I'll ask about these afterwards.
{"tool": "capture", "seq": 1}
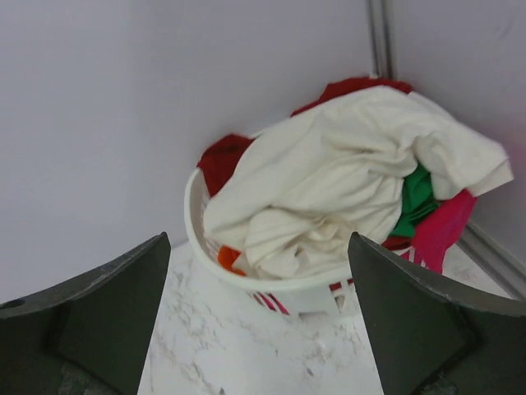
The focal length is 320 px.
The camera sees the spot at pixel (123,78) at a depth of 47 cm.
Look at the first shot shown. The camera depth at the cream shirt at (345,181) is 32 cm.
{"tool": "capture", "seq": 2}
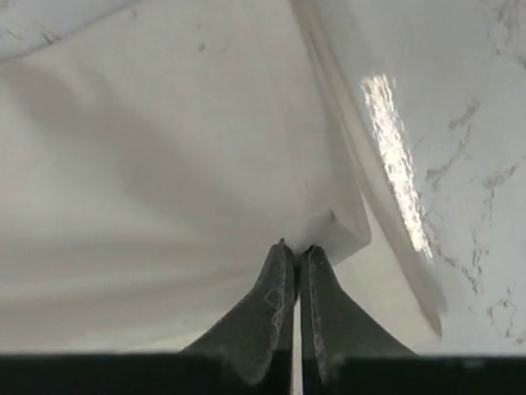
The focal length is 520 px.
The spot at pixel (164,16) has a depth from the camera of 22 cm.
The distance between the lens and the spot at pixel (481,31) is 21 cm.
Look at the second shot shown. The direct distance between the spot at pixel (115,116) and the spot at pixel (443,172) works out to 15 cm.
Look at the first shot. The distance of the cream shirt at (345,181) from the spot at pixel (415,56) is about 28 cm.
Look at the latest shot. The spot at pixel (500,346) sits 26 cm from the camera.
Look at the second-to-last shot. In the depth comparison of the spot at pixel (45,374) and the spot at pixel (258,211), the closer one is the spot at pixel (45,374).
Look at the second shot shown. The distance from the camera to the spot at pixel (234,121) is 22 cm.
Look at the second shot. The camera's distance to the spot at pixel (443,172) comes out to 23 cm.
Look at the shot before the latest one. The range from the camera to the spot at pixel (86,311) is 8 cm.
